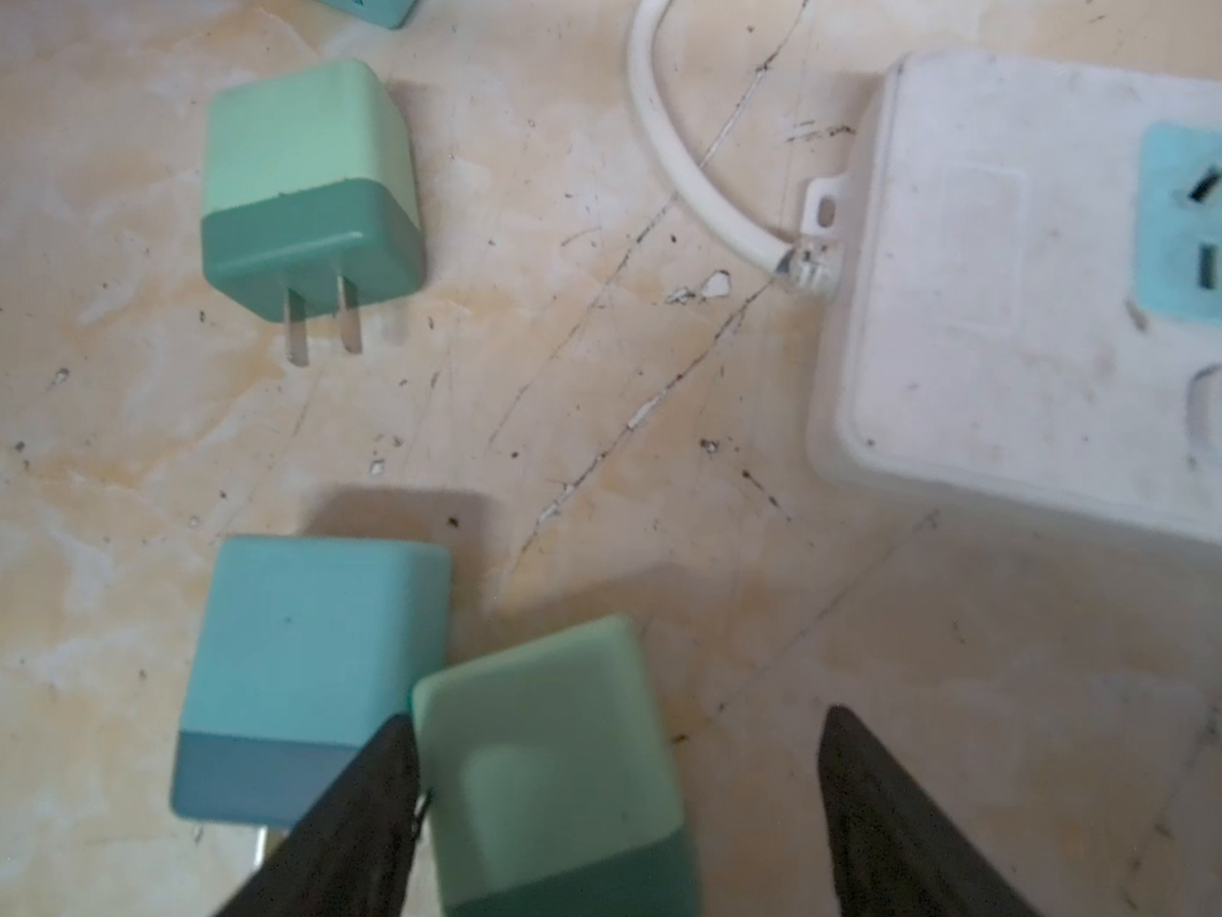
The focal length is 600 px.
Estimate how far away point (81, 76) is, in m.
0.175
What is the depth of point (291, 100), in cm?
13.2
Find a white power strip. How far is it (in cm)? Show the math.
Position in the image: (1187, 386)
Opposite edges: (1112, 524), (1166, 77)
Size in the image = √((1166 - 1112)² + (524 - 77)²) = 450 px
True size ≈ 7.7 cm
Depth = focal length × true size / size in the image = 600 × 7.7 / 450 = 10.3 cm
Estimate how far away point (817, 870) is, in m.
0.113
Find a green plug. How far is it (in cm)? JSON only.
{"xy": [308, 228], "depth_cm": 12.4}
